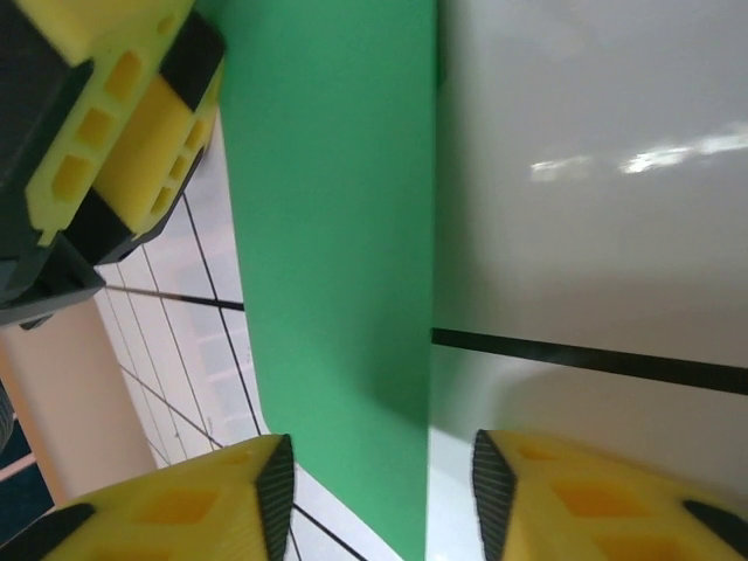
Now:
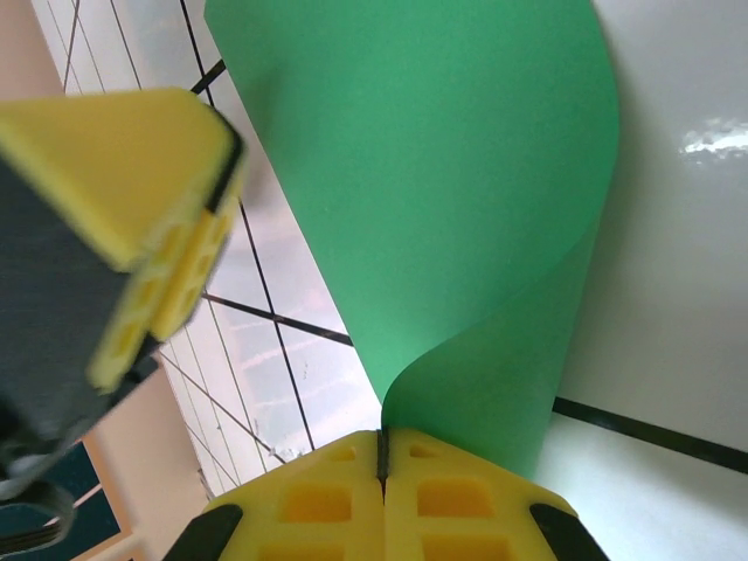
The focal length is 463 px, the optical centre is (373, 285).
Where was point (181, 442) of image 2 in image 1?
[142, 456]
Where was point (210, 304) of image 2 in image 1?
[163, 302]
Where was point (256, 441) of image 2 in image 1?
[211, 442]
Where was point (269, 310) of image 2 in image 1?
[216, 300]
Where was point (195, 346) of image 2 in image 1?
[151, 350]
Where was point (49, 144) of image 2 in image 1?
out of view
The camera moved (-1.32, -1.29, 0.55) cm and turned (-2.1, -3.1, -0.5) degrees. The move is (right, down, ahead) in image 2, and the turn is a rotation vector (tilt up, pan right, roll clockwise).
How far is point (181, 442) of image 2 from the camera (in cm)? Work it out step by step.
In image 1: (142, 456)
Lens distortion: small
Without the rotation = (142, 456) rotated by (2.1, 3.1, 0.5) degrees = (174, 431)
Shift in y = 431 - 442 = -11 px
Pixels from centre = 431 - 285 = 146 px
Depth = (focal length × move down - pixels from centre × move ahead) / shift = (463 × (-1.29) - 146 × 0.55) / (-11) = (-597.27 - 80.3) / (-11) = -677.57 / (-11) = 61.6 cm
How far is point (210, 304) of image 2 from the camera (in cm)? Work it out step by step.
In image 1: (163, 302)
Lens distortion: small
Without the rotation = (163, 302) rotated by (2.1, 3.1, 0.5) degrees = (193, 283)
Shift in y = 283 - 304 = -21 px
Pixels from centre = 283 - 285 = -2 px
Depth = (focal length × move down - pixels from centre × move ahead) / shift = (463 × (-1.29) - (-2) × 0.55) / (-21) = (-597.27 - (-1.1)) / (-21) = -596.17 / (-21) = 28.4 cm
